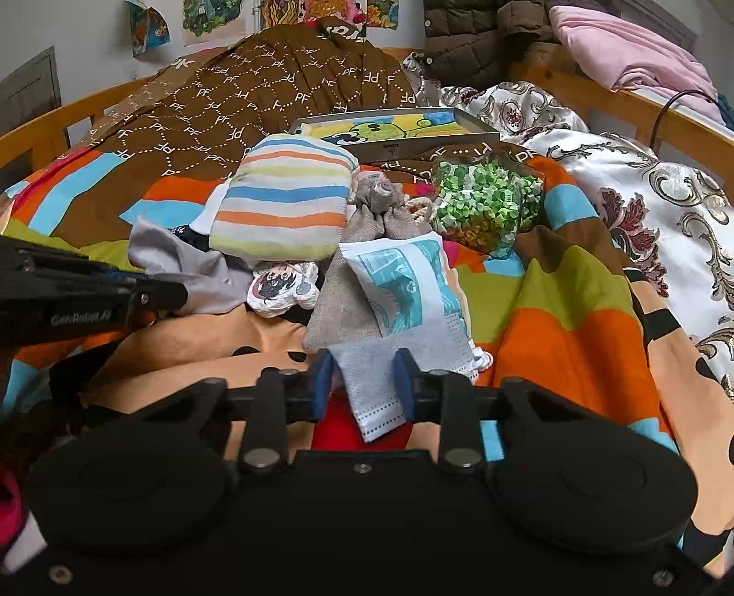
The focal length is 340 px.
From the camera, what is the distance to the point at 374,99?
700 mm

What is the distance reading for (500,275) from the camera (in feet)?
0.93

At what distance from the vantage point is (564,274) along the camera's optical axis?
25.6 centimetres

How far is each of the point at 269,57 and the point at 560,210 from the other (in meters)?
0.88

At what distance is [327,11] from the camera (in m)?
0.94

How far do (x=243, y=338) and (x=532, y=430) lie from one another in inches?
7.83

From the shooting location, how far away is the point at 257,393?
0.275ft

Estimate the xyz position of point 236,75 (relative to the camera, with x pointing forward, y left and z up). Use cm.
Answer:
(71.8, 36.1, 58.0)

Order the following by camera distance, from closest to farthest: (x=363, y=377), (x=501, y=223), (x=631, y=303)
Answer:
(x=363, y=377) → (x=631, y=303) → (x=501, y=223)

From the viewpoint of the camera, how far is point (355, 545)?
38 millimetres

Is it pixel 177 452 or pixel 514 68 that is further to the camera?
pixel 514 68

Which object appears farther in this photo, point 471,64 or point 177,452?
point 471,64

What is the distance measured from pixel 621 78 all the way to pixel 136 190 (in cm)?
81.7

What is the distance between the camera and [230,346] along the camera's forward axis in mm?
211

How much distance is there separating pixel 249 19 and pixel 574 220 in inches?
51.63

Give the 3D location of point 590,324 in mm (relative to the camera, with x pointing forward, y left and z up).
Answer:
(204, -154, -22)

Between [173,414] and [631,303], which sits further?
[631,303]

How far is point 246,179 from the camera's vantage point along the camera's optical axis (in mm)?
265

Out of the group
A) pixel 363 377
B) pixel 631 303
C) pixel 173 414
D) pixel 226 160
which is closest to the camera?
pixel 173 414

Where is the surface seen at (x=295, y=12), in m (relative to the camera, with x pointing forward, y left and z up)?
(0.922, 0.287, 1.050)

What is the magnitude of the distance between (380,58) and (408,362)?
96.2 cm

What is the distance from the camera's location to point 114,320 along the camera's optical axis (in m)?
0.14

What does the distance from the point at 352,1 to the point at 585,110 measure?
3.293ft
